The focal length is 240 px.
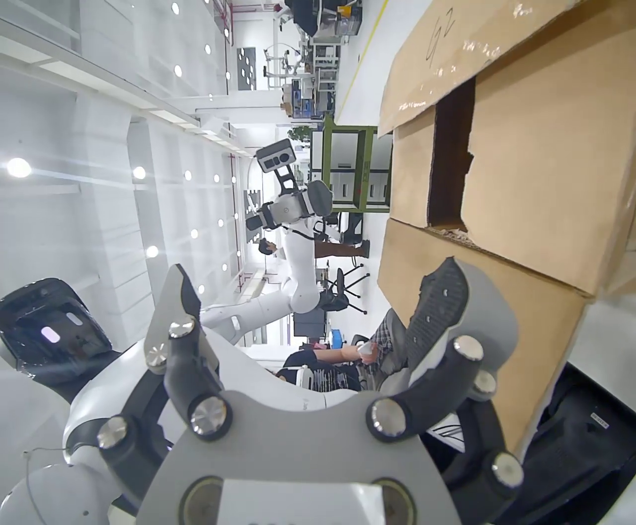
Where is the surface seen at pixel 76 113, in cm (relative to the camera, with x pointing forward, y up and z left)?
(333.4, 214.4, 354.0)

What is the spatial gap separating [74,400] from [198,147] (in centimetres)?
639.1

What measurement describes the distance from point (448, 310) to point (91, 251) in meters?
5.22

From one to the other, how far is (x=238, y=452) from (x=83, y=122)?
5320 mm

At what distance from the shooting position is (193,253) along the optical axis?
5.68 metres

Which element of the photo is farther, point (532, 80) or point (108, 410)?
point (108, 410)

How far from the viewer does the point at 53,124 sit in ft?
10.21

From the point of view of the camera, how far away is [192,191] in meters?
5.50

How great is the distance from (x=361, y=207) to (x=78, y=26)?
15.817 ft

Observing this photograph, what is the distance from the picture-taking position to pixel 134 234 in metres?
4.44

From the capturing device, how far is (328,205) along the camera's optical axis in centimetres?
38.5

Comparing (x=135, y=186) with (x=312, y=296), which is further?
(x=135, y=186)

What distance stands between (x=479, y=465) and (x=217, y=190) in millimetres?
6941

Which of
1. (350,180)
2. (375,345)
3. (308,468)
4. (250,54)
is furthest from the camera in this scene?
(250,54)

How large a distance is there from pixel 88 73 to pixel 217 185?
3432 millimetres

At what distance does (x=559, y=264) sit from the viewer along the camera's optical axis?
122 millimetres

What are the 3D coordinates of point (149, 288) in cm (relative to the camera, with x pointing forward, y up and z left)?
(480.1, -71.5, 325.7)

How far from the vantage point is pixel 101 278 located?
4000 mm

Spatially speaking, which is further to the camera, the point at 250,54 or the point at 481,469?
the point at 250,54

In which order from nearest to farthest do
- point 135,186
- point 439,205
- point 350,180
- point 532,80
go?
point 532,80, point 439,205, point 350,180, point 135,186

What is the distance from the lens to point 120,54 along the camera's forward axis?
3560 millimetres

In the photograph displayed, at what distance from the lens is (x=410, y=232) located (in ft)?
1.03

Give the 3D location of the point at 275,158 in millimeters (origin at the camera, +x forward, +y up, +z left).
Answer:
(419, 168, 60)
